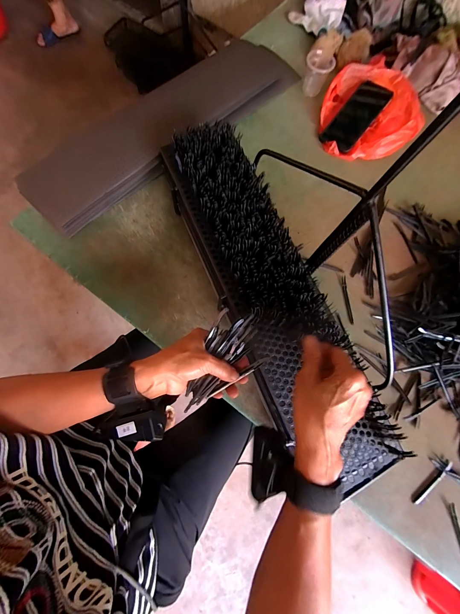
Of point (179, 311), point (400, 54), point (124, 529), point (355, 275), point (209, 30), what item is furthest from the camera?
point (209, 30)

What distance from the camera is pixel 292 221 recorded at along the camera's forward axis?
540mm

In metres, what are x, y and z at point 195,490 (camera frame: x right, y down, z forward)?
(-0.056, 0.299, 0.426)

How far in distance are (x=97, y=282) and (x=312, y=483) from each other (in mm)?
429

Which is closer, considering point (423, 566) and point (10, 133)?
point (423, 566)

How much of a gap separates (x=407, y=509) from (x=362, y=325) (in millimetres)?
294

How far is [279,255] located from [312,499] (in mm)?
292

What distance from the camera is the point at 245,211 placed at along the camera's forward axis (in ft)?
1.32

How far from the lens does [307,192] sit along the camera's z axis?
57.8 centimetres

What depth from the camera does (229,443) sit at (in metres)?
0.46

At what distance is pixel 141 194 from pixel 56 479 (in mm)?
470

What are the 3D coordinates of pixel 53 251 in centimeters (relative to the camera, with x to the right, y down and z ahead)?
(-31.5, -9.9, 46.8)

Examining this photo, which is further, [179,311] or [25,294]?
[25,294]

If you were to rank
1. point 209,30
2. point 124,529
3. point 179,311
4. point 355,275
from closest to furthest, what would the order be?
point 124,529 → point 179,311 → point 355,275 → point 209,30

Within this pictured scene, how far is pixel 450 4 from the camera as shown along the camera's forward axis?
65.2 cm

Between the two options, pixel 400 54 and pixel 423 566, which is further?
pixel 423 566

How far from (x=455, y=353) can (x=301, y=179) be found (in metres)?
0.45

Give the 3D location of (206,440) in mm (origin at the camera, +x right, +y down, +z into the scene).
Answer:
(-41, 237, 466)

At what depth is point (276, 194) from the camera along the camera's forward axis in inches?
21.17

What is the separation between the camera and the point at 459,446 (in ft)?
1.44

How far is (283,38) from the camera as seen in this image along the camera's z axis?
721 mm

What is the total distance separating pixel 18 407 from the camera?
275 millimetres

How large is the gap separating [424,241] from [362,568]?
3.350 ft
